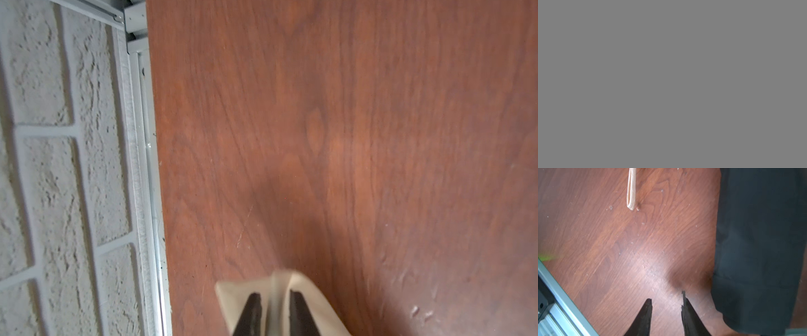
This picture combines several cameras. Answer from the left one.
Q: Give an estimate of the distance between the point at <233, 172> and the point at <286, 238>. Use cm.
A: 6.6
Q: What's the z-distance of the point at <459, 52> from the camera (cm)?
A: 12.1
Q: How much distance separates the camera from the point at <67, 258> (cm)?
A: 23.8
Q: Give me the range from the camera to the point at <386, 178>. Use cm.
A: 14.3
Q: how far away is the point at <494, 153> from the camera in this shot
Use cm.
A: 11.9
